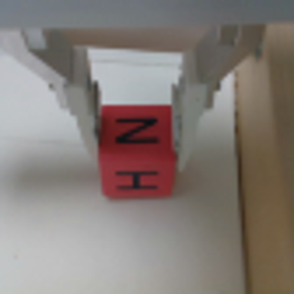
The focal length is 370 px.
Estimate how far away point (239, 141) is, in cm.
21.9
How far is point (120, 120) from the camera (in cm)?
20.0
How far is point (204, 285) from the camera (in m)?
0.174
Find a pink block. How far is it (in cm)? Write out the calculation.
Pixel: (138, 155)
Edge pixels: (99, 152), (173, 152)
Span in pixels = 173 − 99 = 74 px
True span ≈ 3.8 cm
Distance = focal length × true span / span in pixels = 370 × 3.8 / 74 = 19.0 cm
